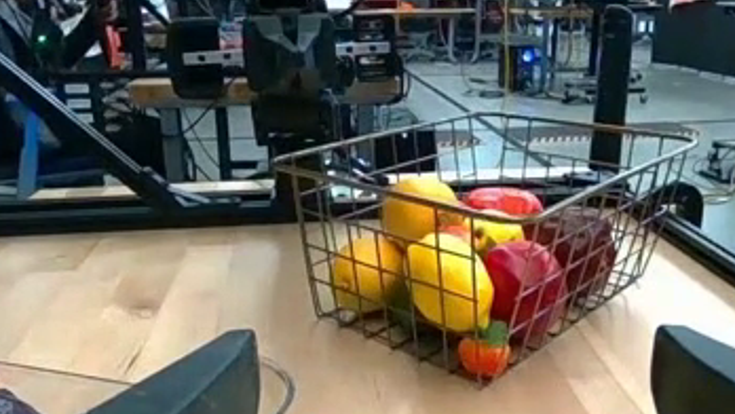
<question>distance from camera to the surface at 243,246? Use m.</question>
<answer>0.680 m.</answer>
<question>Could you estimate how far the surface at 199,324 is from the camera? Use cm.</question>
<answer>51.9 cm.</answer>
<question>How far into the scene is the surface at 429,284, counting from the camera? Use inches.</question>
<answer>17.7 in.</answer>
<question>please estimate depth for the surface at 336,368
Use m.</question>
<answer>0.454 m.</answer>
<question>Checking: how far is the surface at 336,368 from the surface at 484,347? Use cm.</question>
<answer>9.9 cm.</answer>
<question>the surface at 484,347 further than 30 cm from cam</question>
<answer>Yep.</answer>
